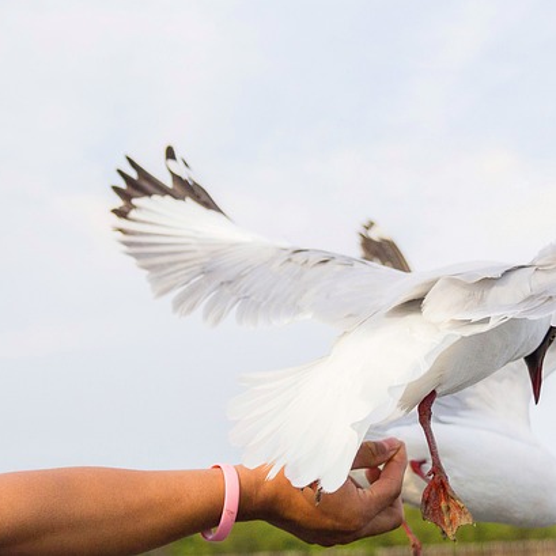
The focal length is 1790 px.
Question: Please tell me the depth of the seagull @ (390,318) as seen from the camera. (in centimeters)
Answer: approx. 149.7 centimeters

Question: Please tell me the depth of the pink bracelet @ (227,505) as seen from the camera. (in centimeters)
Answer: approx. 136.0 centimeters

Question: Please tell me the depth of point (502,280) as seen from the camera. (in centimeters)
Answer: approx. 148.5 centimeters

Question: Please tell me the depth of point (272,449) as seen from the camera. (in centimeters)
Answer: approx. 136.0 centimeters

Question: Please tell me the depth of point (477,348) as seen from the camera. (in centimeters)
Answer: approx. 150.3 centimeters

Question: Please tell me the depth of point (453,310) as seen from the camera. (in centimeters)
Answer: approx. 146.1 centimeters

